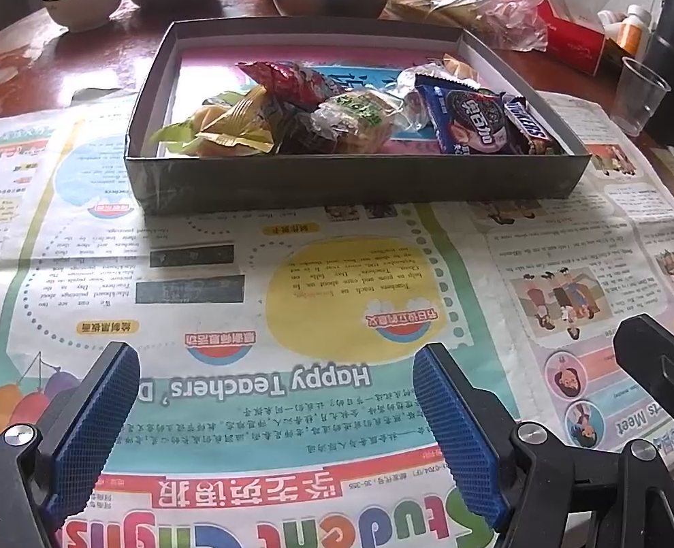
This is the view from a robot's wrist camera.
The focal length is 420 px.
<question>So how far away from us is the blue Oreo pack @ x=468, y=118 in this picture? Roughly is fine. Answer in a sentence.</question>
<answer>The range from the camera to the blue Oreo pack @ x=468, y=118 is 25 cm.</answer>
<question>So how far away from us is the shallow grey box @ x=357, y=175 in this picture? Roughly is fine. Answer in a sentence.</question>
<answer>The range from the camera to the shallow grey box @ x=357, y=175 is 22 cm.</answer>
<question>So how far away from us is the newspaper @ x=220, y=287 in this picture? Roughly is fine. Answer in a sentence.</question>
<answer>The range from the camera to the newspaper @ x=220, y=287 is 20 cm.</answer>
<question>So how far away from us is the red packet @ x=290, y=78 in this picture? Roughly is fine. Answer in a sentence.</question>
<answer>The range from the camera to the red packet @ x=290, y=78 is 21 cm.</answer>
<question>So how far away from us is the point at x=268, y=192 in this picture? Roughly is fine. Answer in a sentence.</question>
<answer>The range from the camera to the point at x=268, y=192 is 22 cm.</answer>
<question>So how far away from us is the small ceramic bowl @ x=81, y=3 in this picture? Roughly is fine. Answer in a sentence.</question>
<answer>The range from the camera to the small ceramic bowl @ x=81, y=3 is 36 cm.</answer>
